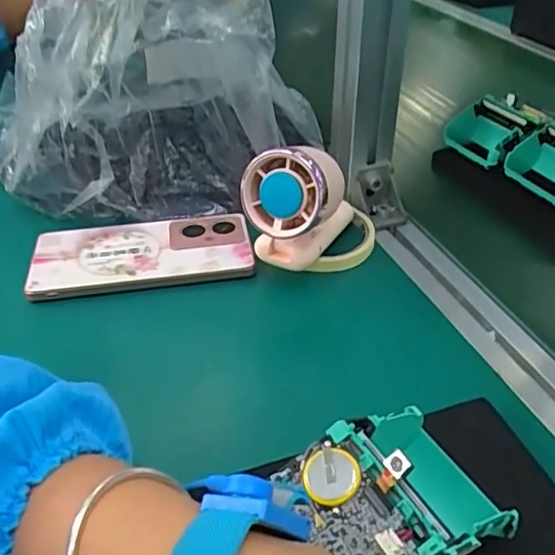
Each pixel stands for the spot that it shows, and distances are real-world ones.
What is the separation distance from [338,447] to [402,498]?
1.36 inches

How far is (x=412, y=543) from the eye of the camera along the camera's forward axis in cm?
22.5

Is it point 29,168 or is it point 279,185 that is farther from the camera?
point 29,168

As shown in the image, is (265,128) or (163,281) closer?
(163,281)

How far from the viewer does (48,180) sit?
1.581ft

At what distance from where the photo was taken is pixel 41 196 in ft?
1.643

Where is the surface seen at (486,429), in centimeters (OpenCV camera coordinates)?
(11.4, 8.3, 32.0)

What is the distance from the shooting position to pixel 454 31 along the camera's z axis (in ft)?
3.791

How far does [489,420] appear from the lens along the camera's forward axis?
12.63 inches

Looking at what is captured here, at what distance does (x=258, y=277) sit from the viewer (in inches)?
17.44

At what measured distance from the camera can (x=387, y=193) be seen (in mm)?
506

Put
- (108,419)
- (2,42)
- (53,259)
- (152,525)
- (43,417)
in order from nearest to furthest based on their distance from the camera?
(152,525)
(43,417)
(108,419)
(53,259)
(2,42)

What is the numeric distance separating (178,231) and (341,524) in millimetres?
292

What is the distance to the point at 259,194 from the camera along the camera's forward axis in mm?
395

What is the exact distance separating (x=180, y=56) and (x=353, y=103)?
0.144 metres

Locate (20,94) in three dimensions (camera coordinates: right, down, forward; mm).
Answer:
(-198, -141, 451)

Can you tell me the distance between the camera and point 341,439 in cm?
26.0

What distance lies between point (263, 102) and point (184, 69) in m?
0.086

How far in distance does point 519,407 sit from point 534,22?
0.766m

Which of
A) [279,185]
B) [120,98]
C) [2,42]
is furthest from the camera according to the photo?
[2,42]

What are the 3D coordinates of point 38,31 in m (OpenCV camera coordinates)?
(-0.165, -0.169, 0.403)

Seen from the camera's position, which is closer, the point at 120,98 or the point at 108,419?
the point at 108,419

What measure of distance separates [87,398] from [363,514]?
0.412 feet
